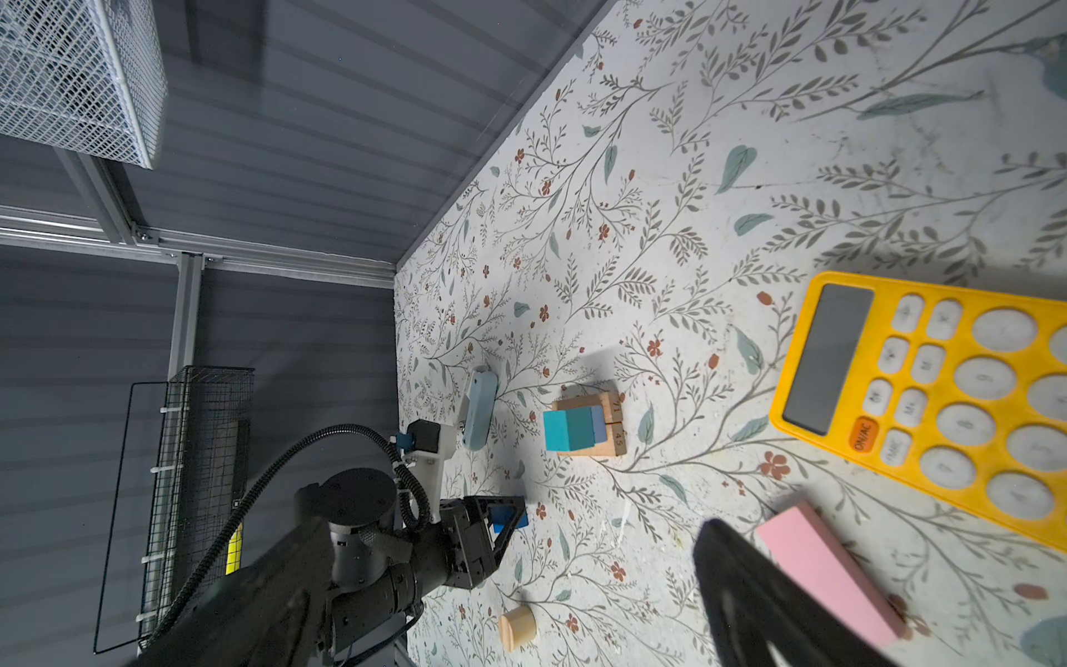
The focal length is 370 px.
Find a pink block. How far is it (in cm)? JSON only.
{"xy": [806, 547], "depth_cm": 20.1}
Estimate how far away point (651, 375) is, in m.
0.30
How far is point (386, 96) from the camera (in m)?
0.47
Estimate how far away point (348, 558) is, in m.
0.26
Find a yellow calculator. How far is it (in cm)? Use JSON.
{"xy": [924, 383], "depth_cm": 16.8}
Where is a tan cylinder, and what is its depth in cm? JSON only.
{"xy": [517, 621], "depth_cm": 39.8}
